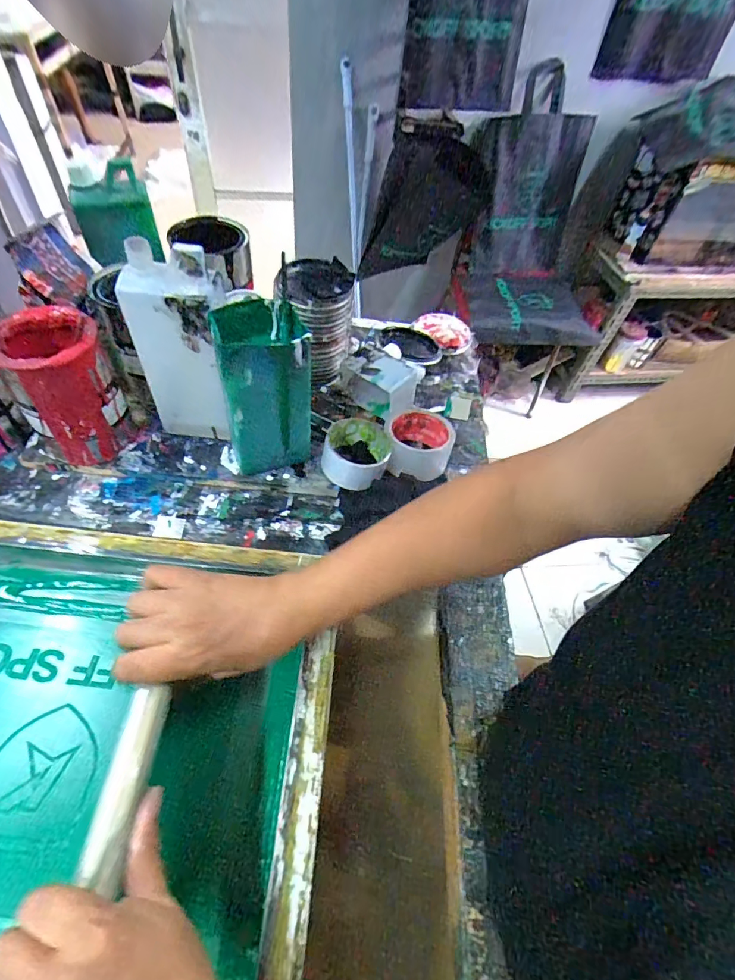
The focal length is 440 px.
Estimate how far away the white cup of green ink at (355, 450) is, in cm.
56.8
